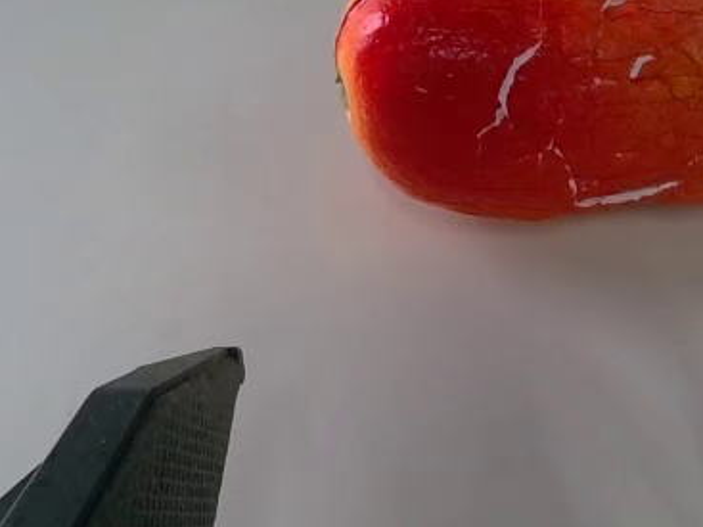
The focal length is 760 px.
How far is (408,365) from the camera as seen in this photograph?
13.4 cm

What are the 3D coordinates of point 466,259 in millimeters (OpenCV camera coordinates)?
(23, -1, 149)

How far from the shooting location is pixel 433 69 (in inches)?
5.54

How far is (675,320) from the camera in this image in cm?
13.8

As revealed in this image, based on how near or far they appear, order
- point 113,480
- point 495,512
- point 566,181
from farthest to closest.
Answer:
point 566,181
point 495,512
point 113,480

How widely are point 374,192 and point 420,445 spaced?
0.061 m

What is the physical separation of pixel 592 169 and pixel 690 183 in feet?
0.069

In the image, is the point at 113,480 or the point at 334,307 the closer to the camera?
the point at 113,480

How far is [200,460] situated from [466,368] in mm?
59

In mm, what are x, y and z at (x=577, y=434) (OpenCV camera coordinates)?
(38, 29, 124)

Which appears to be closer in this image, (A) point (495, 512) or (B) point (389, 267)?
(A) point (495, 512)

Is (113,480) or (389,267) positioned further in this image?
(389,267)

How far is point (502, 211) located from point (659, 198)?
0.105 feet

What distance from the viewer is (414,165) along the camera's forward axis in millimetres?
152

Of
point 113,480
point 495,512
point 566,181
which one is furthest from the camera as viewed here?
point 566,181

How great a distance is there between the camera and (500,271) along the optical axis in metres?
0.147

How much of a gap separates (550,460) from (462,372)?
0.022m

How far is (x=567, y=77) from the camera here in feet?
0.450

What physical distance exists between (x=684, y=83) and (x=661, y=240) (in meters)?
0.031

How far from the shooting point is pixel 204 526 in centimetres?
8.7

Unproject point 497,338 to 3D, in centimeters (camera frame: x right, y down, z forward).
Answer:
(2.7, 1.4, 13.7)

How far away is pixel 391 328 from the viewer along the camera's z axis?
139 mm

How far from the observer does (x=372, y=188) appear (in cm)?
16.5
